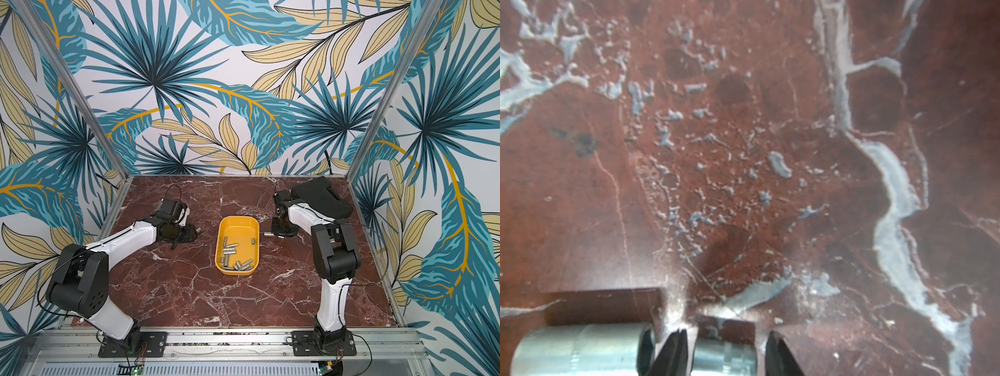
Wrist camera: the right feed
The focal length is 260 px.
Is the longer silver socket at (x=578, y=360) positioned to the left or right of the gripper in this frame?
Left.
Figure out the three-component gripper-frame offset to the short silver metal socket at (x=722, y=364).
0.1 cm to the left, 0.4 cm down, 0.4 cm back.
